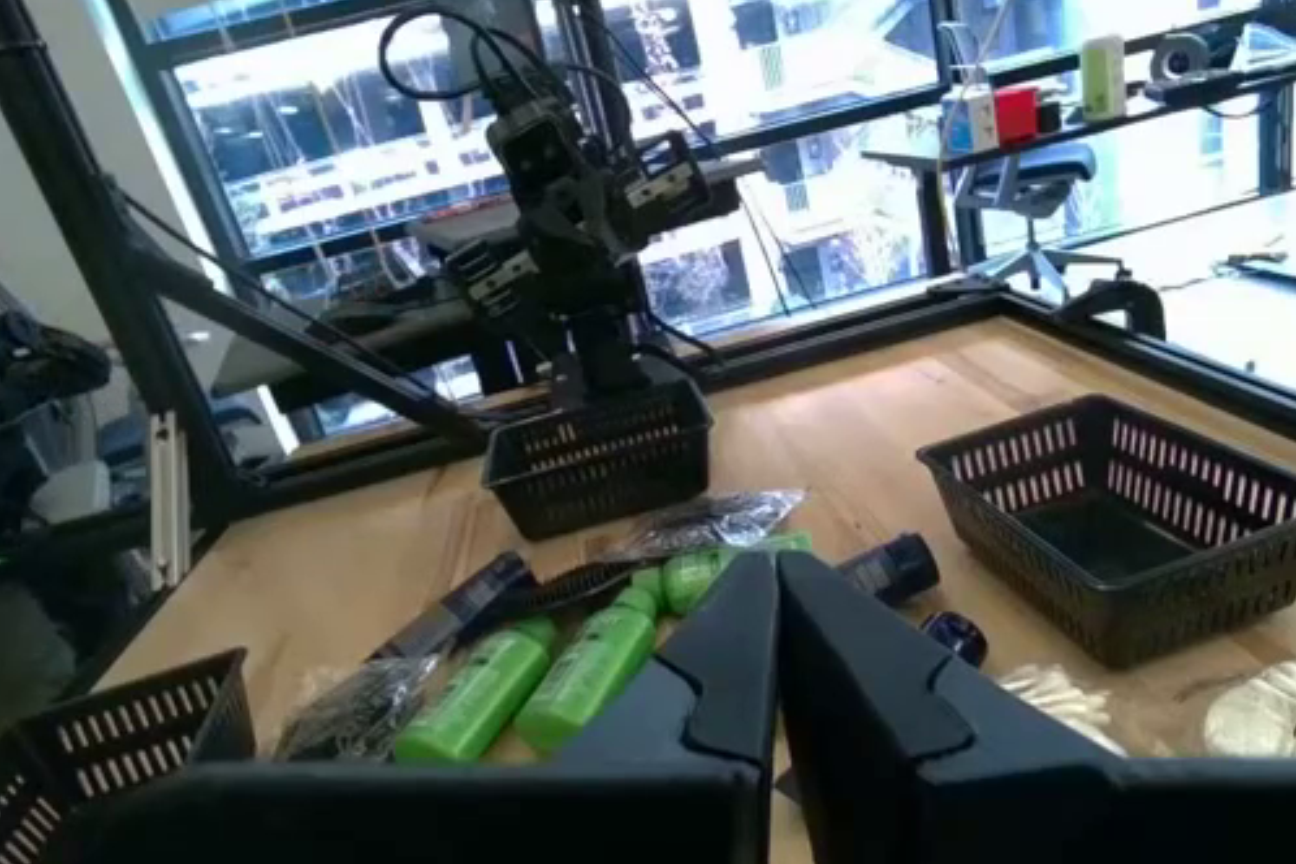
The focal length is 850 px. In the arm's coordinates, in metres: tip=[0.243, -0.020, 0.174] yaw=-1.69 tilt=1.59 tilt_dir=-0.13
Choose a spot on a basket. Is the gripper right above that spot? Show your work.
Basket: at (1146, 529)
Spot straight below the gripper: below the image
Offset right in the image ≈ 0.176 m
Offset up in the image ≈ 0.285 m
Image right, in the arm's axes = (cos(yaw), sin(yaw)) = (cos(-1.69), sin(-1.69)) = (-0.119, -0.993)
Image up, in the arm's axes = (-sin(yaw), cos(yaw)) = (0.993, -0.119)
Move = offset right × image right + offset up × image up = 0.176 × (-0.119, -0.993) + 0.285 × (0.993, -0.119) = (0.262, -0.209) m
Goal = tip + move = (0.243, -0.020) + (0.262, -0.209) = (0.505, -0.229) m
Distance to move = √(0.262² + (-0.209)²) = 0.335 m
Lined up (within 0.02 m)? 0.335 ≥ 0.02, so no
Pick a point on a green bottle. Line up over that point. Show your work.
Green bottle: at (454, 732)
Spot straight below the gripper: below the image
Offset right in the image ≈ -0.158 m
Offset up in the image ≈ 0.203 m
Image right, in the arm's axes = (cos(yaw), sin(yaw)) = (cos(-1.69), sin(-1.69)) = (-0.119, -0.993)
Image up, in the arm's axes = (-sin(yaw), cos(yaw)) = (0.993, -0.119)
Move = offset right × image right + offset up × image up = -0.158 × (-0.119, -0.993) + 0.203 × (0.993, -0.119) = (0.220, 0.133) m
Goal = tip + move = (0.243, -0.020) + (0.220, 0.133) = (0.463, 0.113) m
Distance to move = √(0.220² + 0.133²) = 0.257 m
Lined up before the move (within 0.02 m)? 0.257 ≥ 0.02, so no
